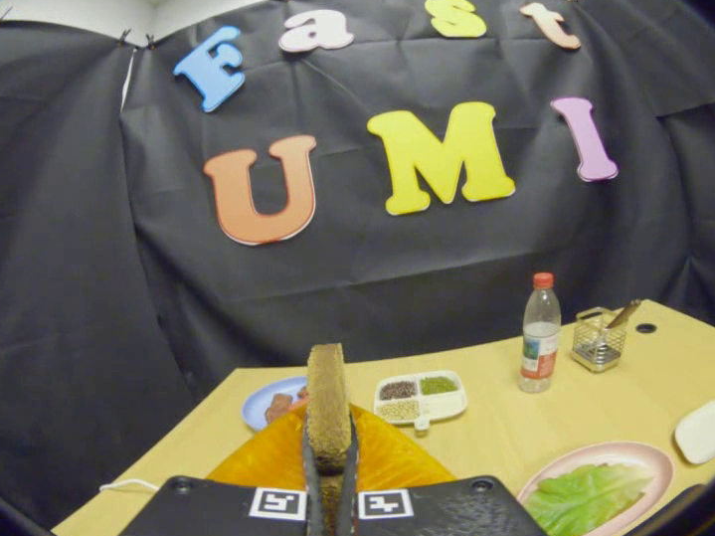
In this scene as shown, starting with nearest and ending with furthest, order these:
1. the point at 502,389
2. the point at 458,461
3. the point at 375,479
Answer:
the point at 375,479
the point at 458,461
the point at 502,389

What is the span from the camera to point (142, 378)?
25.46 inches

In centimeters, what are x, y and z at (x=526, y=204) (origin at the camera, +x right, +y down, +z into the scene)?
(45.2, -19.1, 75.2)

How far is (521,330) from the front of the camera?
801 millimetres

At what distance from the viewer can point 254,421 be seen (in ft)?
1.611

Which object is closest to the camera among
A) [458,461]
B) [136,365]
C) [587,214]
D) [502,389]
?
[458,461]

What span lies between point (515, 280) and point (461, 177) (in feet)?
1.122

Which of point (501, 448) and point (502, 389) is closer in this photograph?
point (501, 448)

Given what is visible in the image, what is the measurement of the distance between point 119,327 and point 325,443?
78.5 centimetres

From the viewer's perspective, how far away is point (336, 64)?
723 millimetres

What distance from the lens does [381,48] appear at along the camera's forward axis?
707 millimetres

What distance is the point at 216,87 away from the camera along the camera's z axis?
728mm

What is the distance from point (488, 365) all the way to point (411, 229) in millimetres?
419

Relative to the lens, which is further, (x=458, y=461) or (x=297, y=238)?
(x=297, y=238)

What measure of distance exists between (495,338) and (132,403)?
3.249 feet

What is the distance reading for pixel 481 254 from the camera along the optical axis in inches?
30.71

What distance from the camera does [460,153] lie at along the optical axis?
754 mm

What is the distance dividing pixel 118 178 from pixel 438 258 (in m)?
0.891

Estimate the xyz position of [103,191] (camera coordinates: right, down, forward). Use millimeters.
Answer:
(-647, -223, 603)

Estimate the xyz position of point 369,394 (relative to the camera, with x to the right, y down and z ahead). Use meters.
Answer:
(0.025, 0.281, 0.577)

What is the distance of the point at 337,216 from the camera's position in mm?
797

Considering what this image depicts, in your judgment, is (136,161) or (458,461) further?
(136,161)

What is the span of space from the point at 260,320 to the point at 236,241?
252 mm
